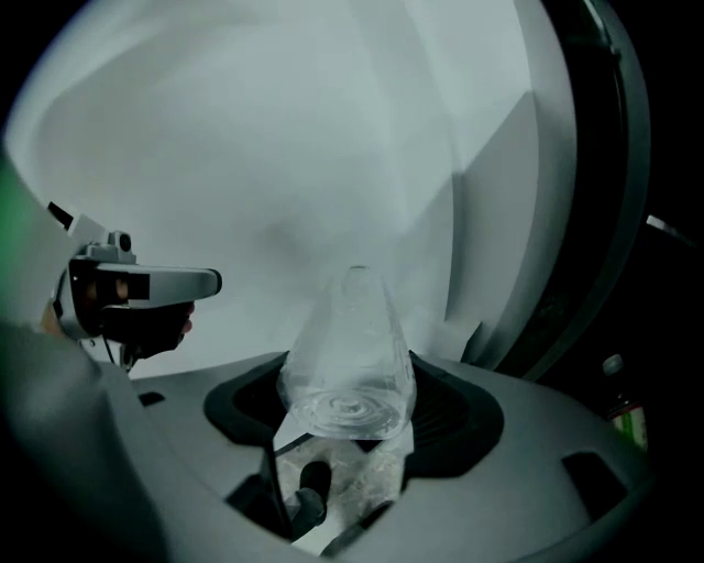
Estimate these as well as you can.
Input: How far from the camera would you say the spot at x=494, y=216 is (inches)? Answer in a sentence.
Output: The depth of the spot at x=494, y=216 is 12.4 in.
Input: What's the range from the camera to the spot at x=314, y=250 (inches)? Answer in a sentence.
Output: The spot at x=314, y=250 appears at a camera distance of 13.8 in.
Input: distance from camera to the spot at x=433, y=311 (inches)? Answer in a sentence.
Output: The z-distance from the camera to the spot at x=433, y=311 is 21.6 in.
